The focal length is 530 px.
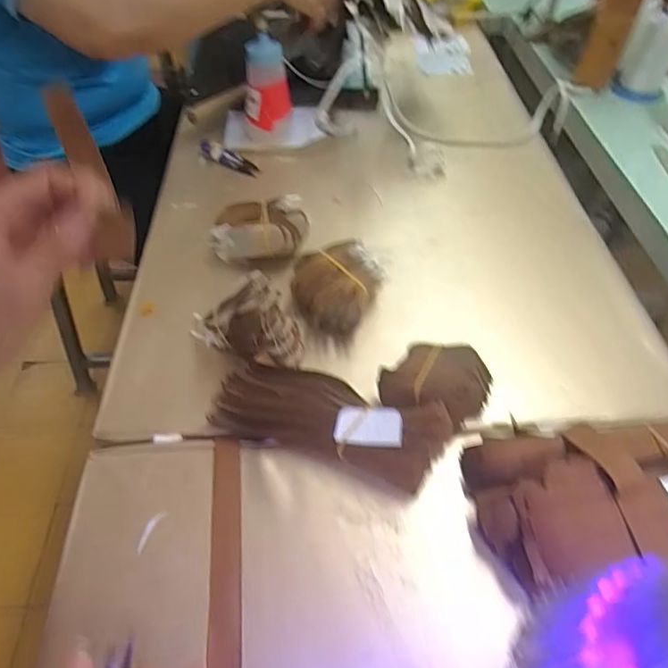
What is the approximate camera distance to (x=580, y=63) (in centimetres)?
72.2

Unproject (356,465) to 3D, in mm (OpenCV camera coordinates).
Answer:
(17, 102, 414)

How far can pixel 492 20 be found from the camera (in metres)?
0.883

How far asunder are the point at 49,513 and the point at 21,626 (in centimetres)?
21.4

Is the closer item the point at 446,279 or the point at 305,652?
the point at 305,652

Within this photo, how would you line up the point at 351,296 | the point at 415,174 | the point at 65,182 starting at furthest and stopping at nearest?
the point at 415,174 → the point at 351,296 → the point at 65,182

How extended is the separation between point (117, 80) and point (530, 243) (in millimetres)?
636

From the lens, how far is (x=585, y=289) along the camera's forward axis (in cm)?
53.7

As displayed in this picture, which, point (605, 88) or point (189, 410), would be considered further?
point (605, 88)

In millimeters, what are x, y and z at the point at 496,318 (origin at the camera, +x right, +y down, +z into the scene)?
(163, -16, 542)

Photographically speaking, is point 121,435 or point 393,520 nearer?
point 393,520

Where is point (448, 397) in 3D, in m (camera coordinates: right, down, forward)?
(0.089, 0.050, 0.419)

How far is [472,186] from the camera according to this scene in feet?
2.178

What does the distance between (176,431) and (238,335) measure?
0.321 feet

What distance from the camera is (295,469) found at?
1.373ft

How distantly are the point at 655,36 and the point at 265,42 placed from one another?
499 mm

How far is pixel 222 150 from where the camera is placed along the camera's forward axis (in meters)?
0.686

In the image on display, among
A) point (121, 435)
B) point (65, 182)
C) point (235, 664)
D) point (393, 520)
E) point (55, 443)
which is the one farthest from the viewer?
point (55, 443)

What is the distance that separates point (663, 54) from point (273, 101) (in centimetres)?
52.3

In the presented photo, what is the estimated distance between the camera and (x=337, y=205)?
2.075ft

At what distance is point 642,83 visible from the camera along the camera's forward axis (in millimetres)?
756

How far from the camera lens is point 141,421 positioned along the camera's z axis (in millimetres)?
451

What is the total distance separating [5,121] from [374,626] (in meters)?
0.902
